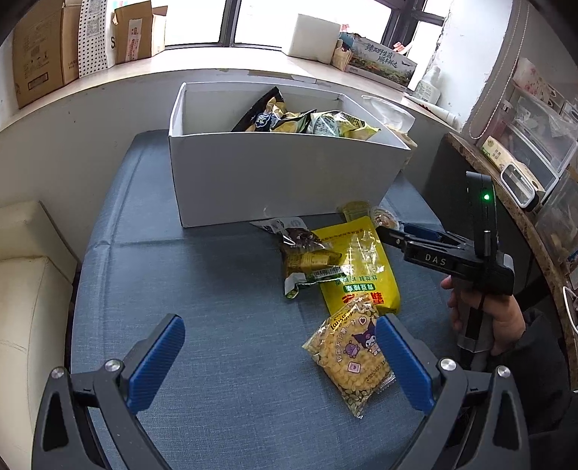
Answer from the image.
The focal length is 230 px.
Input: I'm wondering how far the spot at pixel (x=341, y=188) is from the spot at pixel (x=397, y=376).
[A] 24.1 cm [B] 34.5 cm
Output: A
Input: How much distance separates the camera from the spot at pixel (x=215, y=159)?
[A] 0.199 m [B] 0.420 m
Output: A
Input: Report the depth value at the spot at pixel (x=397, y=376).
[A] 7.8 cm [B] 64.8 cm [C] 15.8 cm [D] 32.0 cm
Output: A
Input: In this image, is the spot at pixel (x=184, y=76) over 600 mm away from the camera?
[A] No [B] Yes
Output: A
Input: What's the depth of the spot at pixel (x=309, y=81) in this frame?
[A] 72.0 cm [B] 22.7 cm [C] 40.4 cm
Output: C
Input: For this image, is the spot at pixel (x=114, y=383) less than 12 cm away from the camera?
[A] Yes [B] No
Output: A
